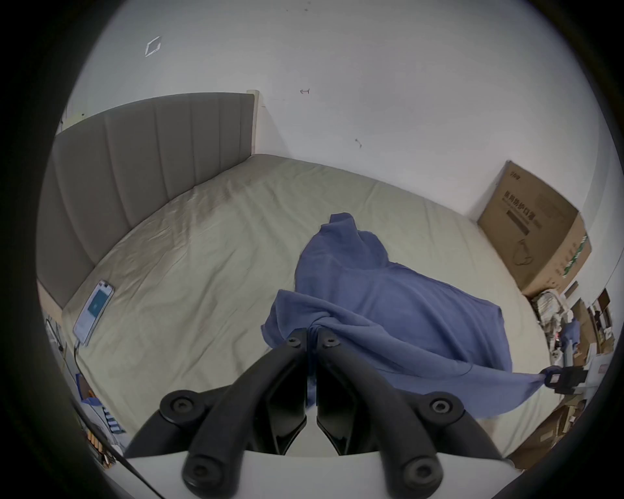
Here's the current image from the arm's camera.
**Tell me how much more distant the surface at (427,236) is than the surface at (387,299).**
about 0.231m

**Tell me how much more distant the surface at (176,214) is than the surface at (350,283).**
about 0.072m

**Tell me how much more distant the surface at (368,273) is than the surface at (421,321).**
about 0.077m

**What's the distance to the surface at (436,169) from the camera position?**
about 0.819m

